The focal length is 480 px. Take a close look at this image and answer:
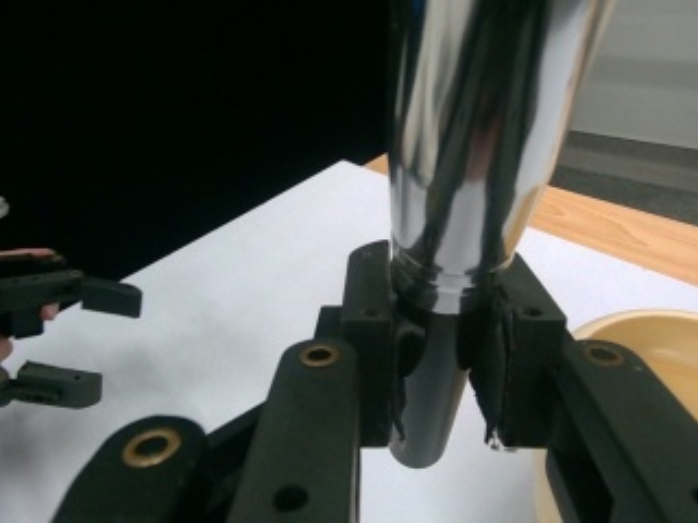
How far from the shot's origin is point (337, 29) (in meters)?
1.10

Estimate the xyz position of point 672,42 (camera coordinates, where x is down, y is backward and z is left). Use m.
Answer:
(-0.656, -1.335, -0.968)

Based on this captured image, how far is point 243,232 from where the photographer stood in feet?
1.78

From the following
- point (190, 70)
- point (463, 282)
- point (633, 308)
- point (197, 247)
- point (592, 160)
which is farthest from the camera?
point (592, 160)

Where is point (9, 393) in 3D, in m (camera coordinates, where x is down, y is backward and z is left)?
(0.070, -0.265, 0.179)

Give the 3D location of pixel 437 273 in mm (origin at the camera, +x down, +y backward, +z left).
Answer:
(2, -79, -15)

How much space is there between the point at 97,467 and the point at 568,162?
194.3 centimetres

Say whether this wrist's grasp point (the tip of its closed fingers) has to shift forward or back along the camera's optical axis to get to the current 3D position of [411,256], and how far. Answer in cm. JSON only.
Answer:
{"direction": "back", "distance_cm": 3.1}

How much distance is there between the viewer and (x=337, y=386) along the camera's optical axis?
6.5 centimetres

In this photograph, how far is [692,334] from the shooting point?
0.18 m

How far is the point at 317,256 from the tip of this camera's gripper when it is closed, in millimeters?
358

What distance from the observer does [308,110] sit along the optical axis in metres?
1.11

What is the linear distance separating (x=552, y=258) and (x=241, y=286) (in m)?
0.28

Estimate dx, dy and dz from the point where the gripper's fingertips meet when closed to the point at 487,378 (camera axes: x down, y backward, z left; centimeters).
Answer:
(1.5, 2.7, -0.7)

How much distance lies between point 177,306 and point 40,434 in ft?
0.47

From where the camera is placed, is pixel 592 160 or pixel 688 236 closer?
pixel 688 236

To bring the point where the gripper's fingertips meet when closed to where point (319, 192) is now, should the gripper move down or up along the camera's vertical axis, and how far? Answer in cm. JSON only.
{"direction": "up", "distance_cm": 8.9}

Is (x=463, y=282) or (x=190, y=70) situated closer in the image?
(x=463, y=282)

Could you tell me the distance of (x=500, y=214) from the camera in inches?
2.66

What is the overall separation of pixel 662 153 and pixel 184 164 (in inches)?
59.25

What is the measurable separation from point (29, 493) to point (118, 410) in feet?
0.23

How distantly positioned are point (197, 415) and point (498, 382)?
0.31m

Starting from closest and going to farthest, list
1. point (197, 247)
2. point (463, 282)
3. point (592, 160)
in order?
1. point (463, 282)
2. point (197, 247)
3. point (592, 160)

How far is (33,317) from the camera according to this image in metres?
0.33

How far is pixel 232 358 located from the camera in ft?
1.26

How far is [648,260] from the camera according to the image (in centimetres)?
37.5

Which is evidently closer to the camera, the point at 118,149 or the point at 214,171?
the point at 118,149
